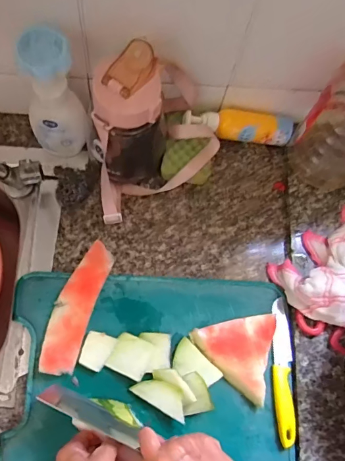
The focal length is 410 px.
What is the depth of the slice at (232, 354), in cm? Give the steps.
Edge pixels: (257, 315), (257, 407)
Physical size ≈ 12.5 cm
Apparent size = 407 - 315 = 92 px
Distance = focal length * physical size / apparent size = 410 * 12.5 / 92 = 55.7 cm
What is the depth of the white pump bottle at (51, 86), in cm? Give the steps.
Edge pixels: (31, 25), (69, 158)
Physical size ≈ 18.7 cm
Apparent size = sqrt((69 - 31)^2 + (158 - 25)^2) = 138 px
Distance = focal length * physical size / apparent size = 410 * 18.7 / 138 = 55.6 cm
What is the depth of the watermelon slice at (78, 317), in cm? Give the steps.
Edge pixels: (100, 240), (50, 374)
Physical size ≈ 20.0 cm
Apparent size = sqrt((100 - 50)^2 + (374 - 240)^2) = 143 px
Distance = focal length * physical size / apparent size = 410 * 20.0 / 143 = 57.3 cm
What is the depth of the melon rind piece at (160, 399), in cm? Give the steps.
Edge pixels: (131, 386), (184, 421)
Physical size ≈ 8.5 cm
Apparent size = sqrt((184 - 131)^2 + (421 - 386)^2) = 64 px
Distance = focal length * physical size / apparent size = 410 * 8.5 / 64 = 54.5 cm
